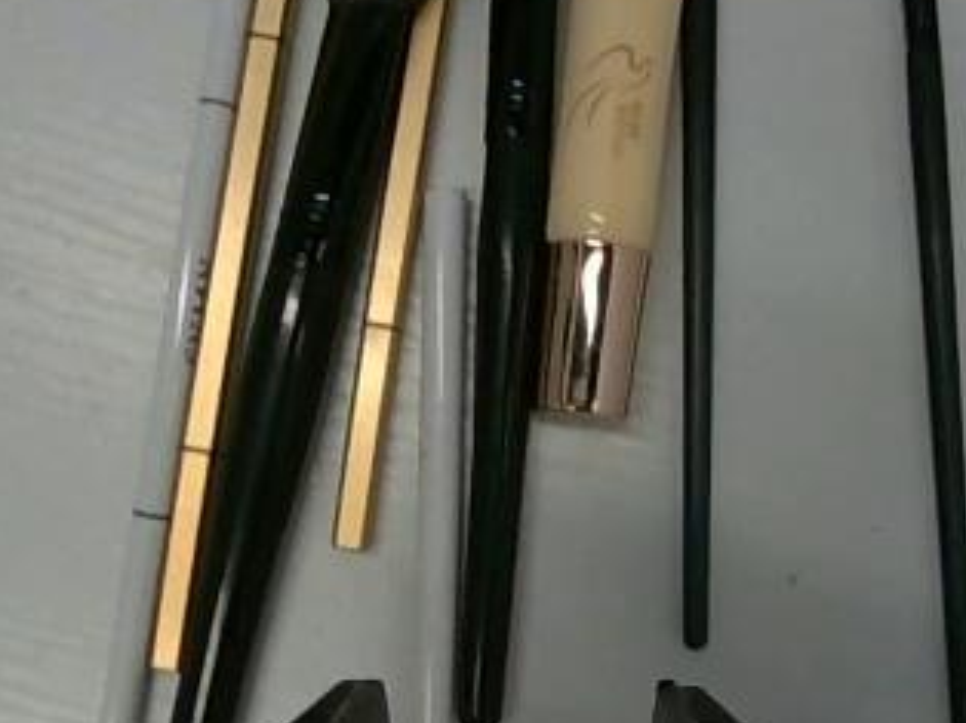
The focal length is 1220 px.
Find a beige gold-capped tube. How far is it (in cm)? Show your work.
Pixel: (626, 53)
Edges: (557, 100), (669, 116)
Size in the image = √((669 − 557)² + (116 − 100)²) = 113 px
Actual size ≈ 1.9 cm
Distance from the camera = focal length × actual size / size in the image = 1220 × 1.9 / 113 = 20.5 cm
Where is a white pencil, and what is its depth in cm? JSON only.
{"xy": [441, 515], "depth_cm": 21.4}
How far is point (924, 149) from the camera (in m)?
0.212
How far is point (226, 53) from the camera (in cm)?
21.2
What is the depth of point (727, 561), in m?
0.217
